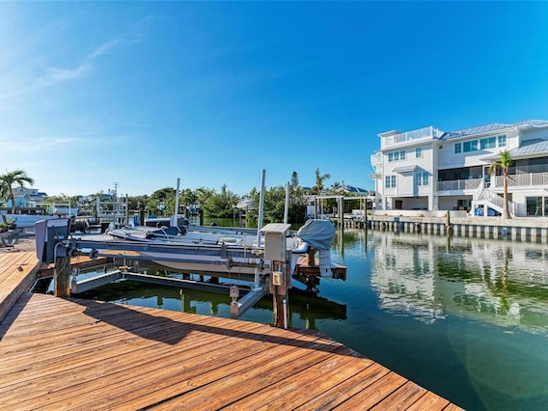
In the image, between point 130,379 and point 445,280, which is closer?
point 130,379

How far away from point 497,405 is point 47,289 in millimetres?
10732

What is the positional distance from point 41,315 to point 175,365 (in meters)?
2.81

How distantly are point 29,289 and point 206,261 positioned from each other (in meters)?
4.28

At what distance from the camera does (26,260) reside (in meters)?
7.71

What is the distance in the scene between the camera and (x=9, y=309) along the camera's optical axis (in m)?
4.32

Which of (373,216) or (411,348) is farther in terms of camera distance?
(373,216)

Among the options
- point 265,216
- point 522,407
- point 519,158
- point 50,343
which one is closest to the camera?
point 50,343

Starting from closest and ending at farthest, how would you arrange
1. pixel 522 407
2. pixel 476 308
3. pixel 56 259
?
pixel 522 407 → pixel 56 259 → pixel 476 308

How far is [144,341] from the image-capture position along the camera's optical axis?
133 inches

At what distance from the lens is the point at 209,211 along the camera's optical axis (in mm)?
55573

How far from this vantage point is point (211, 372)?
8.96ft

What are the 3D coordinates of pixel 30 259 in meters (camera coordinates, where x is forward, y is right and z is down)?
(8.00, -7.06, 1.56)

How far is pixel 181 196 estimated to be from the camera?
59282 mm

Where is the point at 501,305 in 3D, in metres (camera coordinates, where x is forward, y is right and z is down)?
(7.83, 6.16, 2.72)

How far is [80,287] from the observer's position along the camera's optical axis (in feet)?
20.7

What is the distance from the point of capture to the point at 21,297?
4.99 metres

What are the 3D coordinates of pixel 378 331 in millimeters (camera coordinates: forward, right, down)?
(6074, 2222, 2687)

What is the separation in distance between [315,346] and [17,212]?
31071 mm

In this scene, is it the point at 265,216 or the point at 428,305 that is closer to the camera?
the point at 428,305

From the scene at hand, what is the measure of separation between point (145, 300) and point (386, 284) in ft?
25.4

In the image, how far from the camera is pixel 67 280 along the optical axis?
5.40 meters

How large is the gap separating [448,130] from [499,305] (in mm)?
34091
